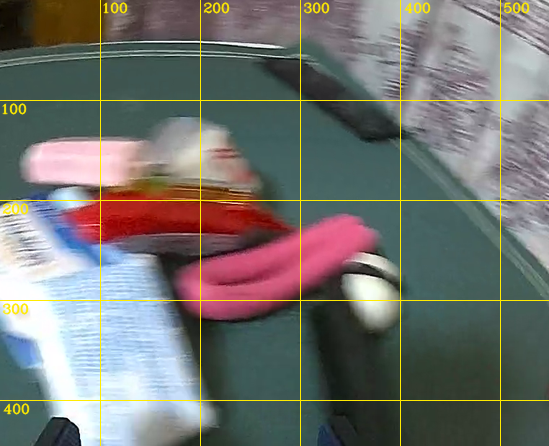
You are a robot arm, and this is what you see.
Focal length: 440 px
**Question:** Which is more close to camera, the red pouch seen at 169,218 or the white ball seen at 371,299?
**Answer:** red pouch

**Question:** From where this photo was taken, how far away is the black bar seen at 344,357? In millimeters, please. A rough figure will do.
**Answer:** 186

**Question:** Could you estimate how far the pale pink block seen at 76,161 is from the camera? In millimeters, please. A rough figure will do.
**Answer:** 212

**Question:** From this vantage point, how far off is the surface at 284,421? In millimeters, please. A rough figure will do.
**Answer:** 173

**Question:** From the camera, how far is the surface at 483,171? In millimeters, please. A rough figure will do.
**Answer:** 411

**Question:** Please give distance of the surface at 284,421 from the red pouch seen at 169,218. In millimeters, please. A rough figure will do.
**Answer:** 99

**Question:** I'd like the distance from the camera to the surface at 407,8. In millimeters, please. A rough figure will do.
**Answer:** 421

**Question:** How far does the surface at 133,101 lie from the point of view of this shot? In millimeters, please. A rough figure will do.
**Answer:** 341

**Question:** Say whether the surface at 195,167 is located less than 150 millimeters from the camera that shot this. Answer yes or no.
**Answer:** No

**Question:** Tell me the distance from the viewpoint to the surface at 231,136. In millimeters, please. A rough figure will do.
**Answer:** 340

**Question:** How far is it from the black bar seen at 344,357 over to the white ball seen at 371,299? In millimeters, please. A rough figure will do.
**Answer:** 39

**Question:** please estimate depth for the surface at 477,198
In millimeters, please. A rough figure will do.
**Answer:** 415

